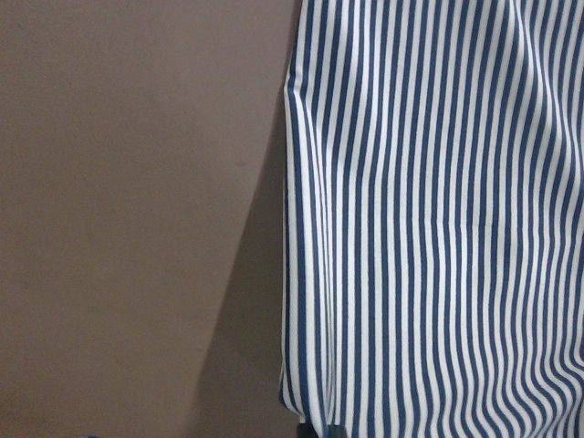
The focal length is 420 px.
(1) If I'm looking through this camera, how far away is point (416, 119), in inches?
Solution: 8.0 inches
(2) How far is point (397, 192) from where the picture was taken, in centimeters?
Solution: 20.5 centimeters
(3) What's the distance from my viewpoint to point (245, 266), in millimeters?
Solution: 198 millimeters
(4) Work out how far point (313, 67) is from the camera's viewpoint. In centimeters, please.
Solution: 19.4 centimeters
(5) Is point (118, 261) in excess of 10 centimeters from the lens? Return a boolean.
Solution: true
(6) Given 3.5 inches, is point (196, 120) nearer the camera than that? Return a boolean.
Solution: false
